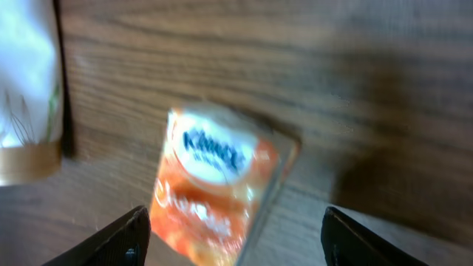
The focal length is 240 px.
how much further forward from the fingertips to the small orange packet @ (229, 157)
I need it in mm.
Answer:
7 millimeters
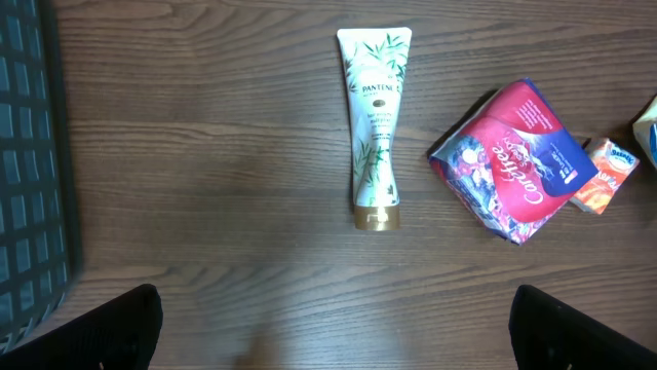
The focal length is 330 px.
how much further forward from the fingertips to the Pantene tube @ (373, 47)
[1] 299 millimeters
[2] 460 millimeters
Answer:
[1] 299 millimeters
